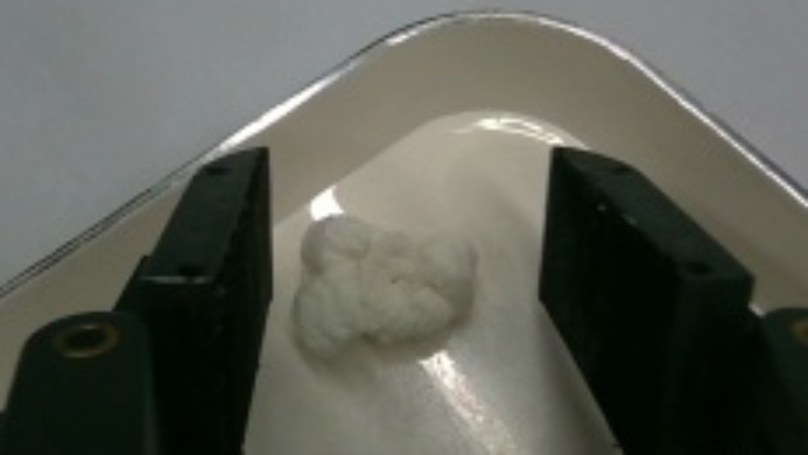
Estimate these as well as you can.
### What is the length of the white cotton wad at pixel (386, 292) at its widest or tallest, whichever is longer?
2.3 centimeters

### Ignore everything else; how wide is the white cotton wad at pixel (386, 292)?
1.5 centimeters

